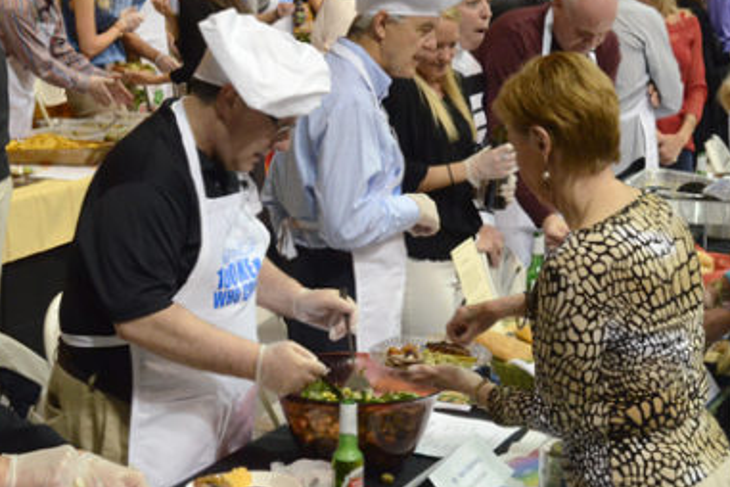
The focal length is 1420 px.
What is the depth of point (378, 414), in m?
2.568
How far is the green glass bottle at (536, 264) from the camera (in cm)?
402.7
